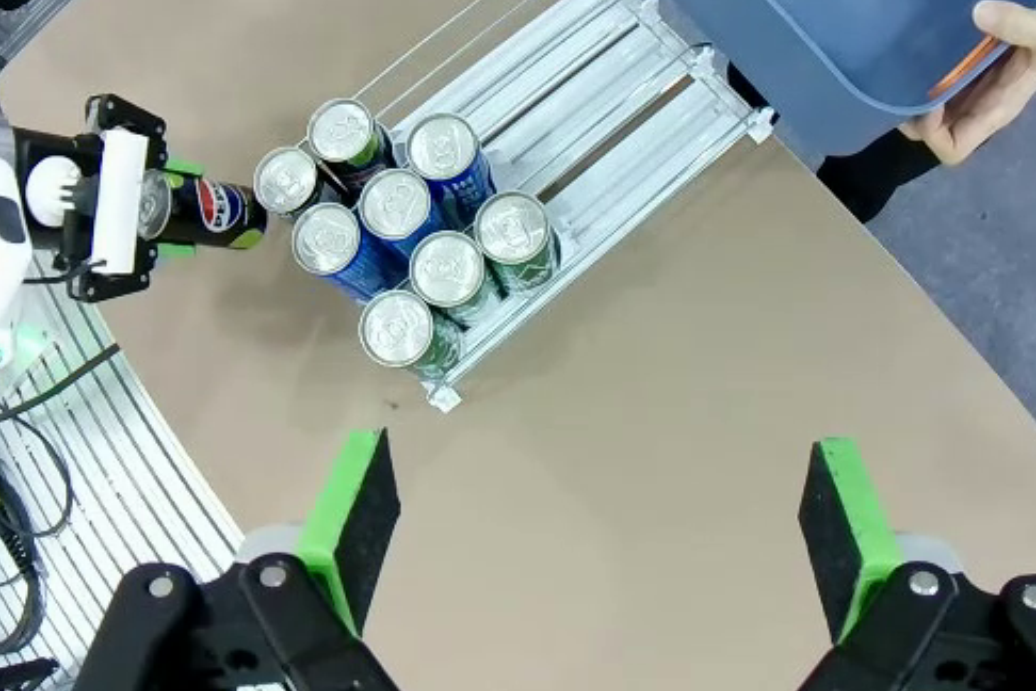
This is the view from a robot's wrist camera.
Hey, how wide's the green can near <514, 231> (m)?
Answer: Roughly 0.047 meters
distance from camera to the black can near <184, 210> (m)?
Answer: Roughly 0.492 meters
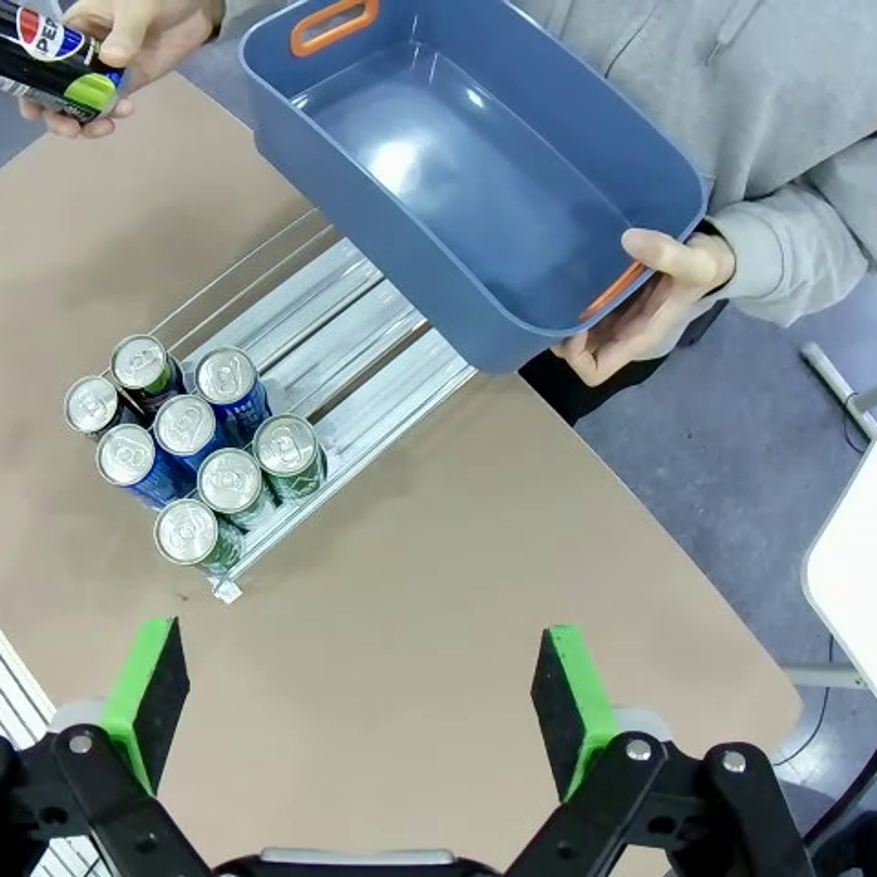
distance from camera to the black can near <4, 44> (m)?
Answer: Roughly 0.293 meters
